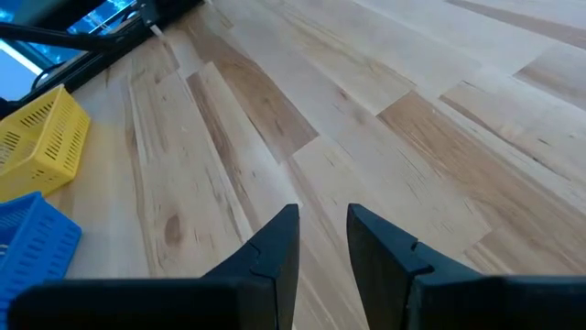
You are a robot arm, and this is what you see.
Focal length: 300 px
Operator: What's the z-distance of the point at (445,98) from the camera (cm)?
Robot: 22.7 cm
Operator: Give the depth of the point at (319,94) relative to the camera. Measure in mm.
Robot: 284 mm
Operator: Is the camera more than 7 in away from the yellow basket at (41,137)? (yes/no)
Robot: yes
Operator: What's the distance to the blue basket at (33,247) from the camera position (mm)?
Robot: 257 mm
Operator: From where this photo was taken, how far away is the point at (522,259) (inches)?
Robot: 6.1 in
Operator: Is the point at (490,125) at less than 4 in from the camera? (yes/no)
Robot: no
